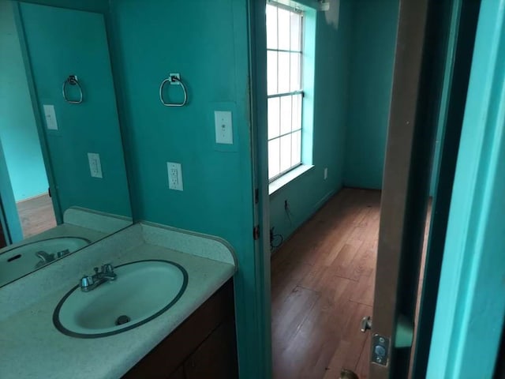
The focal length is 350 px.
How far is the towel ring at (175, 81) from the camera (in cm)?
133.4
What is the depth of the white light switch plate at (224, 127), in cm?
129.0
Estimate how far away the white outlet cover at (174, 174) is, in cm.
146.2
